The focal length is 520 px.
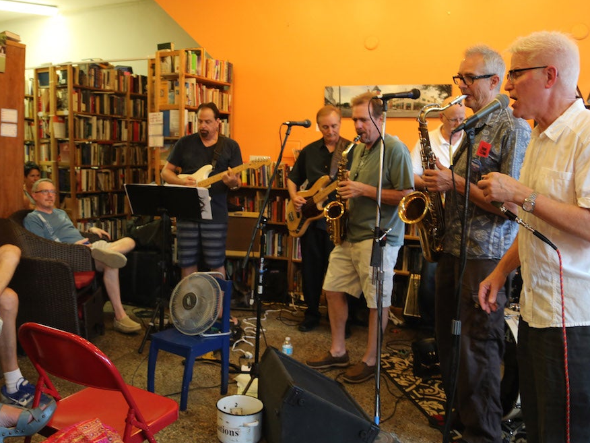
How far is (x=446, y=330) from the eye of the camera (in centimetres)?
256

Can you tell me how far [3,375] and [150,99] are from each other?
3953 mm

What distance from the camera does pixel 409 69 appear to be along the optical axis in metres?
5.08

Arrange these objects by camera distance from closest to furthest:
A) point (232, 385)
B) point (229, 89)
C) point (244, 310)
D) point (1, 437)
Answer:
point (1, 437) < point (232, 385) < point (244, 310) < point (229, 89)

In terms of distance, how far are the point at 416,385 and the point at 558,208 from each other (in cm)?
205

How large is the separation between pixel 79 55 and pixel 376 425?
8219mm

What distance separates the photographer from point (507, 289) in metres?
2.40

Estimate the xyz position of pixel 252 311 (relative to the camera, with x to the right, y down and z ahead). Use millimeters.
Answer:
(-392, 824, 4767)

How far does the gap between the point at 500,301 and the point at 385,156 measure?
46.5 inches

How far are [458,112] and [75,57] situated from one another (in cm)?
725

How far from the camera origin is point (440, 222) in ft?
8.64

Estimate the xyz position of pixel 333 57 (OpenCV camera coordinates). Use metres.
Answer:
(0.39, -1.67, 5.35)

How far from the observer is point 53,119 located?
656cm

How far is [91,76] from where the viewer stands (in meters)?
6.64

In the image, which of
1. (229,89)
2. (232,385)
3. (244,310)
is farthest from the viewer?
(229,89)

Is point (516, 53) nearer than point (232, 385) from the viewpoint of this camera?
Yes

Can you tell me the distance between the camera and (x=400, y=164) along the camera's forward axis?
10.3 ft

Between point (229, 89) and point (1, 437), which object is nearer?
point (1, 437)

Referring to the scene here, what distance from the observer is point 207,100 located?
17.9ft

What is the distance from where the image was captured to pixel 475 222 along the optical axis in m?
2.32

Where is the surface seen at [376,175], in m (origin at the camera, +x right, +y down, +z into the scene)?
(0.49, -0.28, 3.20)

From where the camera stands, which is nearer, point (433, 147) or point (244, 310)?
point (433, 147)

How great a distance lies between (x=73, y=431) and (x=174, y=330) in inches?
72.8
